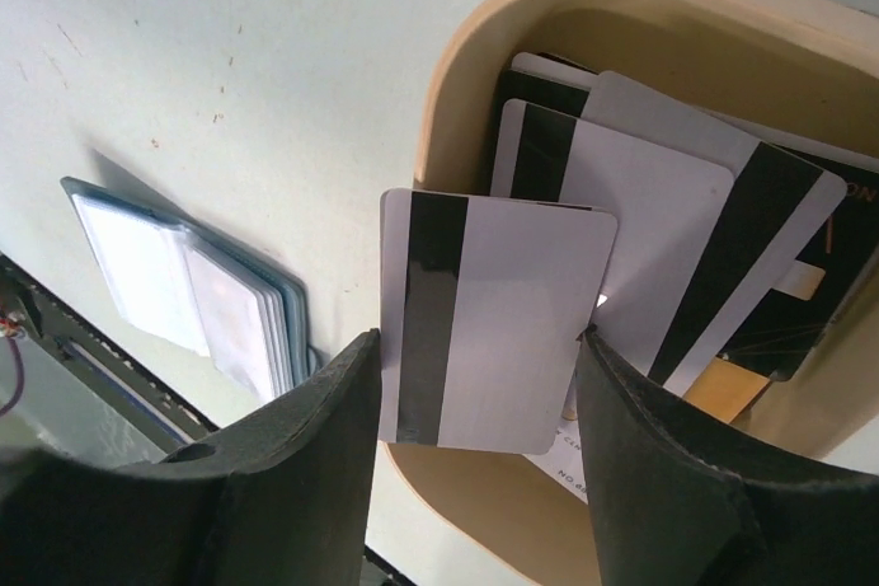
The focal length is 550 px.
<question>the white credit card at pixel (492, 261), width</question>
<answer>Width-wise, the white credit card at pixel (492, 261) comes in at 5.1 centimeters.</answer>
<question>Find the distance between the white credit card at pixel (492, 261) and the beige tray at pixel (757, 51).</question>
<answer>The white credit card at pixel (492, 261) and the beige tray at pixel (757, 51) are 7.2 centimeters apart.</answer>
